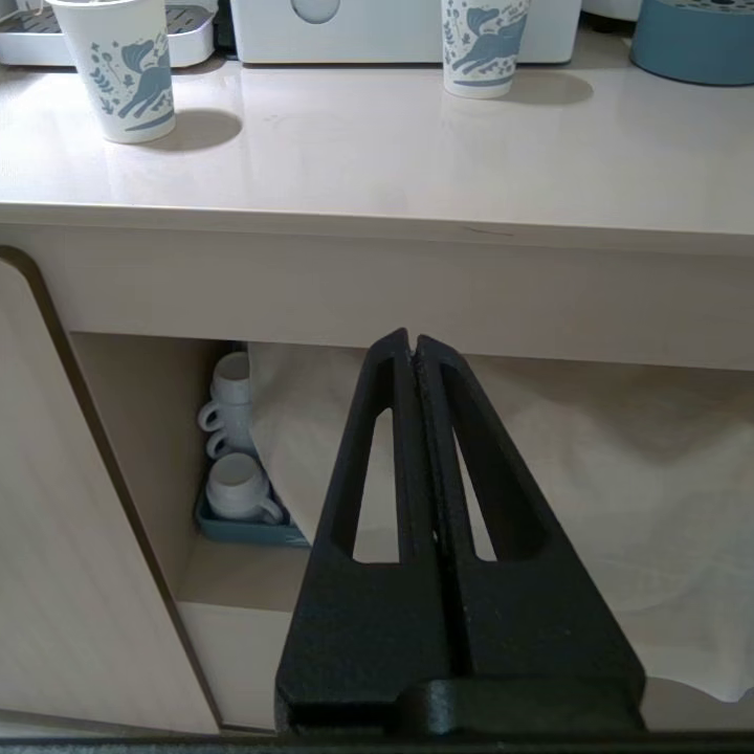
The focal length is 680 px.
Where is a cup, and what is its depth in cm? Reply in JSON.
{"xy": [113, 29], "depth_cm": 42.2}
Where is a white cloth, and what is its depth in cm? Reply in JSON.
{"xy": [741, 485], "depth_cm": 65.9}
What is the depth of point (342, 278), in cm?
43.2
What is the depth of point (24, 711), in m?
1.050
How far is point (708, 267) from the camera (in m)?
0.398
